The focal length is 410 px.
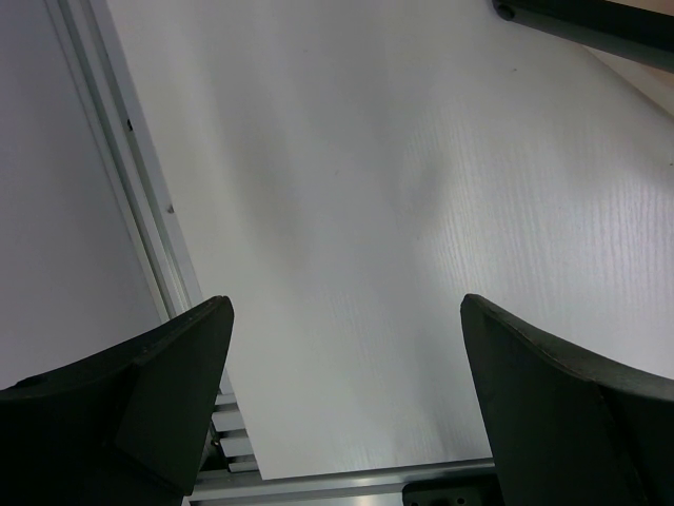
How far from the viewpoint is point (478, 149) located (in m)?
0.29

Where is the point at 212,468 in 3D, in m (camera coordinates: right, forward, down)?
(-0.133, 0.418, 0.220)

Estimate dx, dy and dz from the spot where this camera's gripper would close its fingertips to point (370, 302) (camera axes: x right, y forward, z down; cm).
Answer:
(2.1, 17.8, 1.9)

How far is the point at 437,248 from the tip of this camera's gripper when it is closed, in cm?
17.7

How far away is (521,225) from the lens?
0.972 ft

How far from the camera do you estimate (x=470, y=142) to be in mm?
288

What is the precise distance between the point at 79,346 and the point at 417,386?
27.1cm

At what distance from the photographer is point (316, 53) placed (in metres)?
0.29

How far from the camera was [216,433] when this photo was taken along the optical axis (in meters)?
0.41

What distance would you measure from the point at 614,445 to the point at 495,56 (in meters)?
0.27

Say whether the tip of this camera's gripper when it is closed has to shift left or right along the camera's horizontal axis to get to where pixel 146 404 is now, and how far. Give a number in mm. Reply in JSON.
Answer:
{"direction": "left", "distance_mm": 43}

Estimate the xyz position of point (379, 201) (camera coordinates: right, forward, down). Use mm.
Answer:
(28, 307, -39)

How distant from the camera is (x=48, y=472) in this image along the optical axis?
0.06m

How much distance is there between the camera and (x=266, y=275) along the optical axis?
1.098ft

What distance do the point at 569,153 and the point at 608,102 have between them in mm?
38

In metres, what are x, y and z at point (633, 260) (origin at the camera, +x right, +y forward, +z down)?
(0.208, 0.291, 0.005)

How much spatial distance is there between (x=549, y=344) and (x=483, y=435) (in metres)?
0.29

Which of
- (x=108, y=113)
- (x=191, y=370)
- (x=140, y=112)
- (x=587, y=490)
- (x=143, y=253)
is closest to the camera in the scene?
(x=587, y=490)

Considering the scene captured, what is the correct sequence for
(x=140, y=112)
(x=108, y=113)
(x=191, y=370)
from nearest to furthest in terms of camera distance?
(x=191, y=370) → (x=140, y=112) → (x=108, y=113)

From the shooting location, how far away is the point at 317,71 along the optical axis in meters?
0.29

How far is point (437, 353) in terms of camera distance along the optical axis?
33.0 centimetres

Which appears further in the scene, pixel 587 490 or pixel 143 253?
pixel 143 253

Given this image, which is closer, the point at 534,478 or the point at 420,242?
the point at 534,478

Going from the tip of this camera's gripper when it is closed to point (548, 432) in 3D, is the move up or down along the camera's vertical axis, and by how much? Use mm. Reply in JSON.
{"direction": "down", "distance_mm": 18}

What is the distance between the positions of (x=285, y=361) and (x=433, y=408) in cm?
13.0

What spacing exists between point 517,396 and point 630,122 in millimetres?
257
